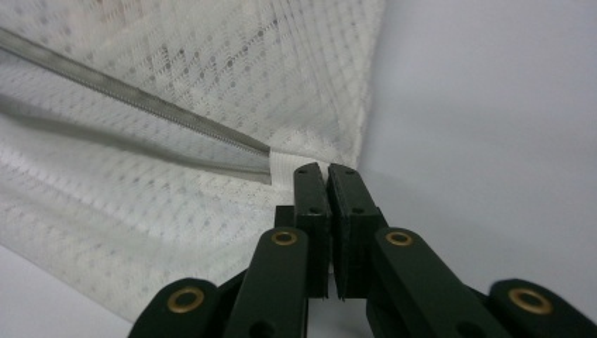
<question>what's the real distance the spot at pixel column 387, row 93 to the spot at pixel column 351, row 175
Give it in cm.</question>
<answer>My estimate is 7.2 centimeters.</answer>
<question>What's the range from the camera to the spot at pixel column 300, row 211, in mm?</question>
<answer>Maybe 80 millimeters.</answer>
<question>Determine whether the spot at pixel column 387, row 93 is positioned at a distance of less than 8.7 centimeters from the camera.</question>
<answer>no</answer>
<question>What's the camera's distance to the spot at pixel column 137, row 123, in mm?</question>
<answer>It's about 170 millimeters away.</answer>
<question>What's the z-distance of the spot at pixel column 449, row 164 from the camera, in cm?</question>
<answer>It's about 14.2 centimeters away.</answer>
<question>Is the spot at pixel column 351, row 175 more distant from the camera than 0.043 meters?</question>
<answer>yes</answer>
